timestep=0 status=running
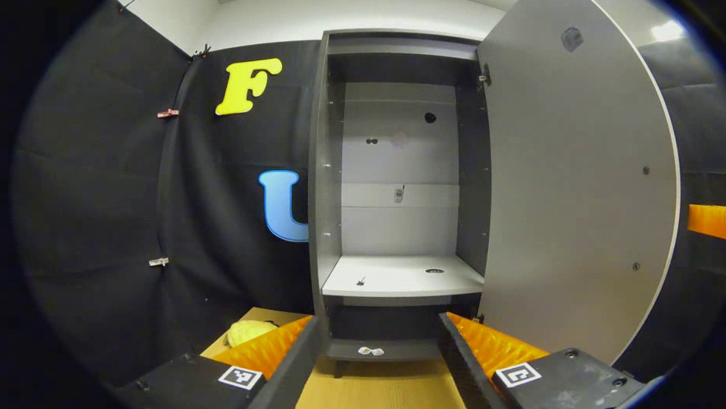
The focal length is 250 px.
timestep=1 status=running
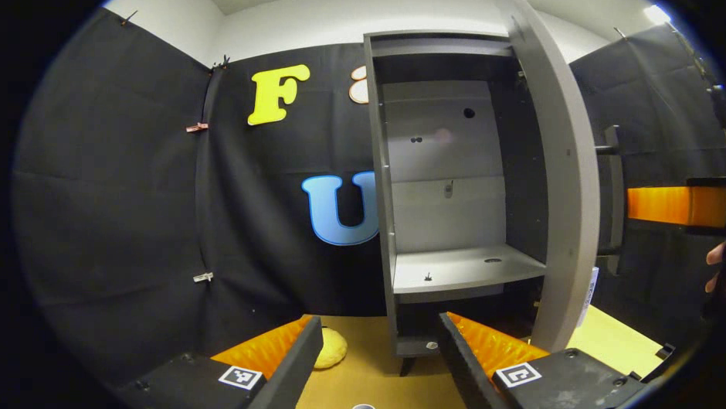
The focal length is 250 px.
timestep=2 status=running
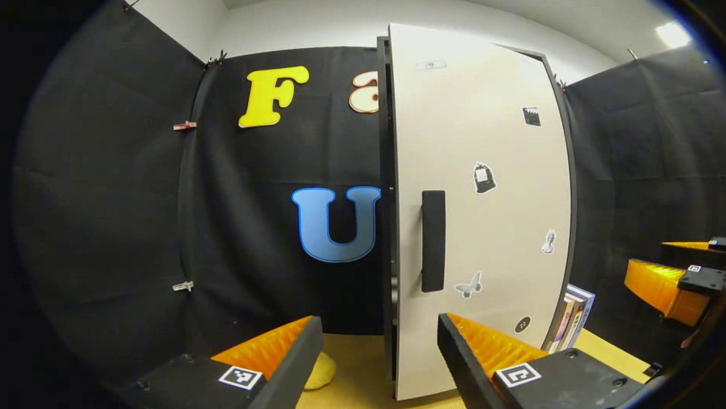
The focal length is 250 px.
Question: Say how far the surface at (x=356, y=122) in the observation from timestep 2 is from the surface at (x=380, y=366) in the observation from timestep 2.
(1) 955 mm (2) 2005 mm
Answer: 1

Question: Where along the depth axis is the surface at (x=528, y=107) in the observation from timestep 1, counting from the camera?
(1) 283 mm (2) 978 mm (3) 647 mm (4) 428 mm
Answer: 4

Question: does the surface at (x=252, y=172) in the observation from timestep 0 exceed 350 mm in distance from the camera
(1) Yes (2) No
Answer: 1

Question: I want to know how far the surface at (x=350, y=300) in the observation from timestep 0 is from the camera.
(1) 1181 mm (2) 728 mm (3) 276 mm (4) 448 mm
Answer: 2

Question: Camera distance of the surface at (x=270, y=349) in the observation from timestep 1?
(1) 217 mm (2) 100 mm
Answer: 2

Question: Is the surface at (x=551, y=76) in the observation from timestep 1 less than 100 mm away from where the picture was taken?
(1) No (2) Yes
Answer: 1

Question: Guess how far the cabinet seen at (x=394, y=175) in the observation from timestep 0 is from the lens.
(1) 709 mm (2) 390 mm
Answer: 1

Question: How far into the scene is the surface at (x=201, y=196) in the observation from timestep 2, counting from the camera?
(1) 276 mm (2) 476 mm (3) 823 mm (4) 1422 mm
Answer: 3

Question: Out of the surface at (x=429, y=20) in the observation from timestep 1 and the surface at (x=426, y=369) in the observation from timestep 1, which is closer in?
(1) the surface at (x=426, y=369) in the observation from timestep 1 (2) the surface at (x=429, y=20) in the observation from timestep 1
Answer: 1

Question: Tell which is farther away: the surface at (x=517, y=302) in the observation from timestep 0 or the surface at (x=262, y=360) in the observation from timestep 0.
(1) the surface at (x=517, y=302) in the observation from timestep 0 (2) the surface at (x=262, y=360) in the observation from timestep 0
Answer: 1

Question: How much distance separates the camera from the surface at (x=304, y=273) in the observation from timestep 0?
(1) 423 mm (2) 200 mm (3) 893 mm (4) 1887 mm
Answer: 3

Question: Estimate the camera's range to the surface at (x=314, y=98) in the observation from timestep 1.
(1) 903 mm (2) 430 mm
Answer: 1

